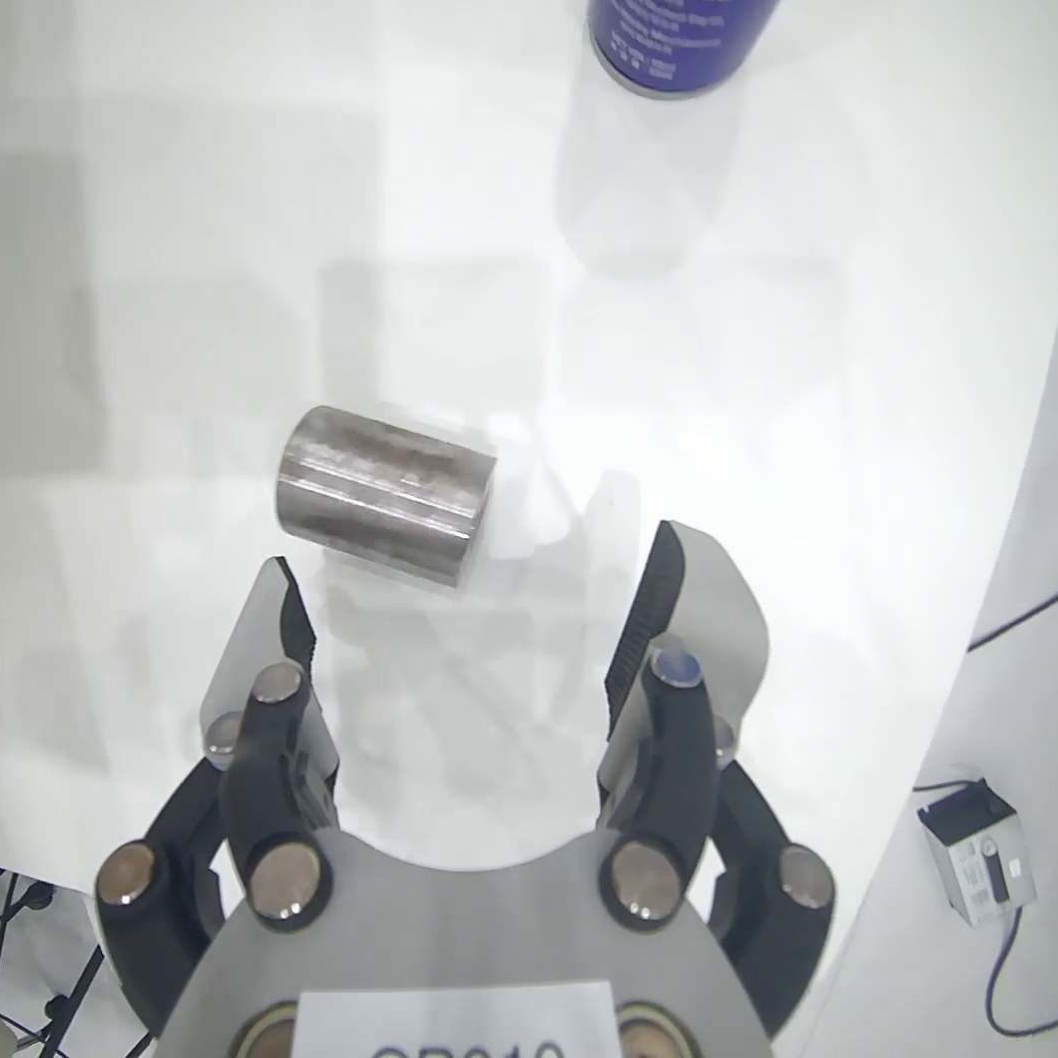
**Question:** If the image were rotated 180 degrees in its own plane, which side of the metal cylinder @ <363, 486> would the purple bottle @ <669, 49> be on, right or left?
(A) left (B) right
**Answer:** (A)

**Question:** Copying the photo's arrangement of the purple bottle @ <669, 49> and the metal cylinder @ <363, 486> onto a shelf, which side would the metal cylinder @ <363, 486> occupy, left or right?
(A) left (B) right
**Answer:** (A)

